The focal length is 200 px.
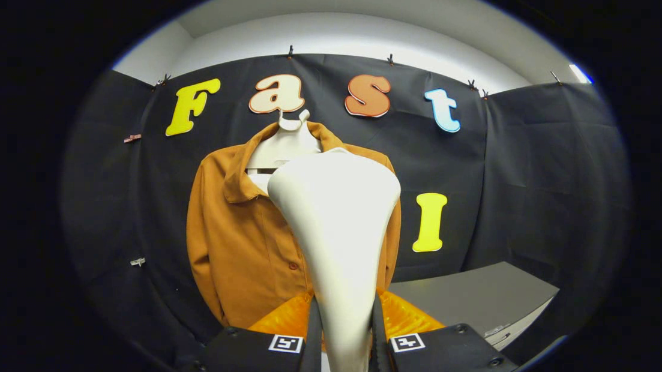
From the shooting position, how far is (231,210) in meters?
0.32

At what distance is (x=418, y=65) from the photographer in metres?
0.82

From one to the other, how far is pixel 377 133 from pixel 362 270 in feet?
2.51

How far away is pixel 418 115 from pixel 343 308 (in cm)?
91.2

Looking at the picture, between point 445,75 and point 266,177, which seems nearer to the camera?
point 266,177

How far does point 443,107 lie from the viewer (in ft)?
2.58

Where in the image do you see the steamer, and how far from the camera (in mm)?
(337, 232), 108 mm

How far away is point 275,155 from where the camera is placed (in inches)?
13.68

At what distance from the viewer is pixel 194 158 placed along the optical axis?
0.66 m

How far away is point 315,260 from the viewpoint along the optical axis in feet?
0.35

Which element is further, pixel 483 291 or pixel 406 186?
pixel 406 186

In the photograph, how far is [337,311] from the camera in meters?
0.09

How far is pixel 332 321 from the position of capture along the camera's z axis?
0.299ft

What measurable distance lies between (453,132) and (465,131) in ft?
0.29

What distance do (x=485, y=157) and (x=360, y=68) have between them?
82.8cm

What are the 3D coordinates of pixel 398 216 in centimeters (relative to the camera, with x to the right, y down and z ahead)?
(12.4, 6.3, 34.4)

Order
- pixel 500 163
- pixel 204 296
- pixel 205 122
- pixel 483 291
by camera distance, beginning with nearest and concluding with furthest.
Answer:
1. pixel 204 296
2. pixel 483 291
3. pixel 205 122
4. pixel 500 163

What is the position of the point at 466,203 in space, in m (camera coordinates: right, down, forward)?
(0.668, 0.082, 0.804)
